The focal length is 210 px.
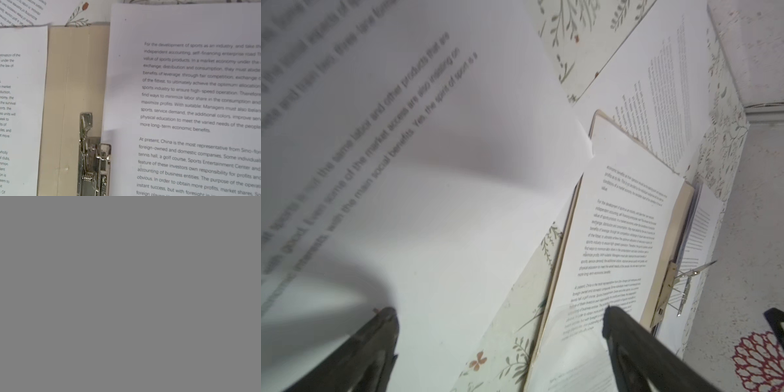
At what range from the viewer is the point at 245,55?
0.214m

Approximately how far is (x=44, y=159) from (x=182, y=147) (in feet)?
0.433

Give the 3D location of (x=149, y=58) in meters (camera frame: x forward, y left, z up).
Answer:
(0.213, -0.016, 0.036)

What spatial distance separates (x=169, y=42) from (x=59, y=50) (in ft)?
0.361

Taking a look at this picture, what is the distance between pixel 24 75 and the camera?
21.0 cm

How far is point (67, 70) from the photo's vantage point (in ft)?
0.694

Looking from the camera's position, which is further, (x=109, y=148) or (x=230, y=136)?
(x=230, y=136)

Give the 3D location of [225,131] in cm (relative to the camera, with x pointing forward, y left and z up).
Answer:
(20.7, -7.8, -2.7)

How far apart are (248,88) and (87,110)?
0.144 meters

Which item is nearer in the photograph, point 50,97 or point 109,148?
point 109,148

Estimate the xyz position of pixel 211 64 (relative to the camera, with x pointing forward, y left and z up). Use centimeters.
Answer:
(21.3, -6.9, 2.8)

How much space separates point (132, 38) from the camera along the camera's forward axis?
21.5 cm

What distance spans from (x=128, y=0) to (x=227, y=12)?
90 millimetres

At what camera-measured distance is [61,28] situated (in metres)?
0.215

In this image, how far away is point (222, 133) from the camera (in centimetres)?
20.7

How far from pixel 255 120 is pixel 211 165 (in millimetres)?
51

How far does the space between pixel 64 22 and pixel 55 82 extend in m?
0.062

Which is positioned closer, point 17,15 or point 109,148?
point 109,148

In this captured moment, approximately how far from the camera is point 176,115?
0.683 feet

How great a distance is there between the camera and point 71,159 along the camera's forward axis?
20.1 cm

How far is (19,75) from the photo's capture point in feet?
0.690
